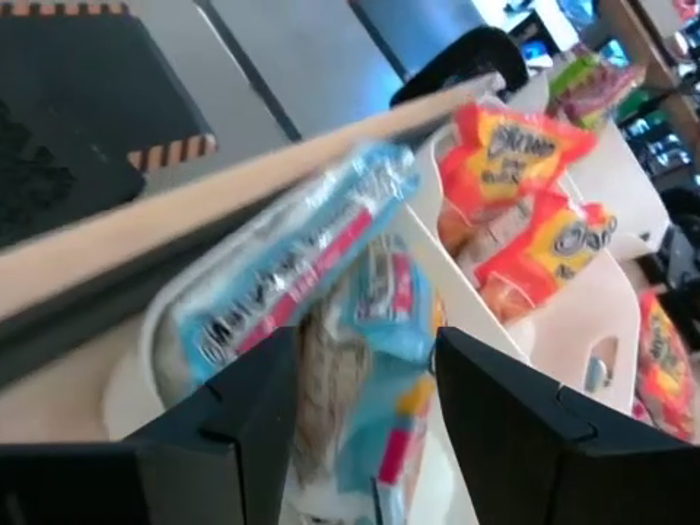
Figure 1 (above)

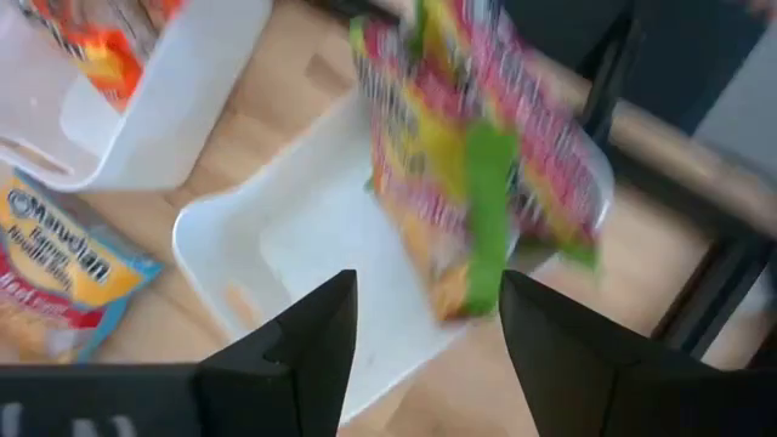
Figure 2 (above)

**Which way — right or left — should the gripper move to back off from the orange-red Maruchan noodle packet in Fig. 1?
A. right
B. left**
B

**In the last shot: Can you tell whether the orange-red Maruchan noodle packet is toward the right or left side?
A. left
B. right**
A

